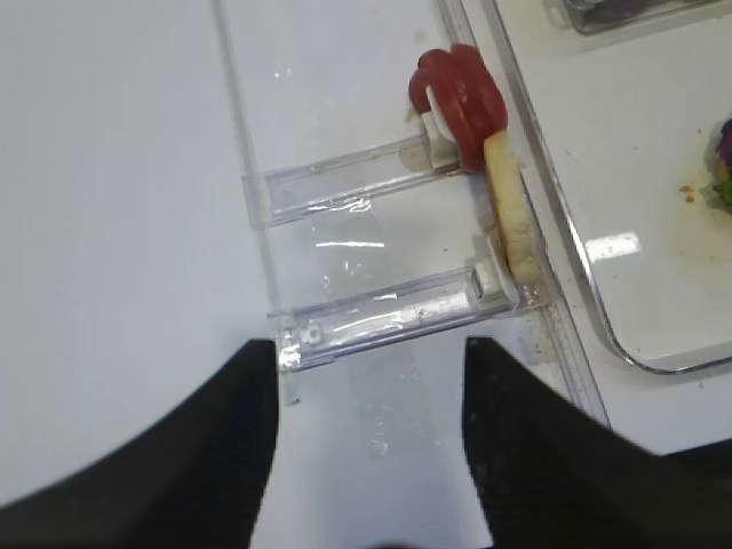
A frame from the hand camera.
[INFO] excess range of the point at column 431, row 92 relative to the point at column 97, row 477: 10.7 inches.
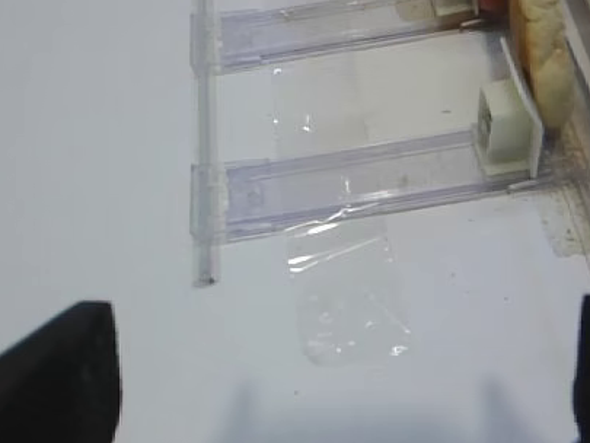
[INFO] excess range of the point at column 104, row 10 relative to the point at column 487, row 123: 4.3 inches.
